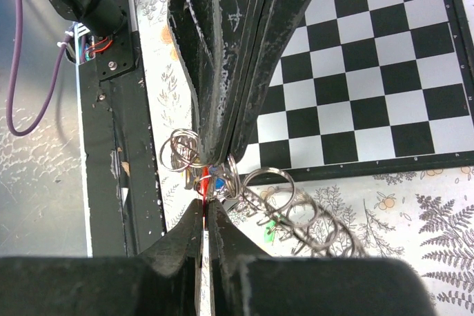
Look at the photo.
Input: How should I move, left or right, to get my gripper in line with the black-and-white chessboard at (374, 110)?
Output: Right.
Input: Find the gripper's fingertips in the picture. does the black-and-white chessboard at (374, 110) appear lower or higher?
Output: Higher.
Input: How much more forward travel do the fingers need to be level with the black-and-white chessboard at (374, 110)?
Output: 177 millimetres.
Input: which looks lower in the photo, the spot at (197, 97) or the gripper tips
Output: The gripper tips.
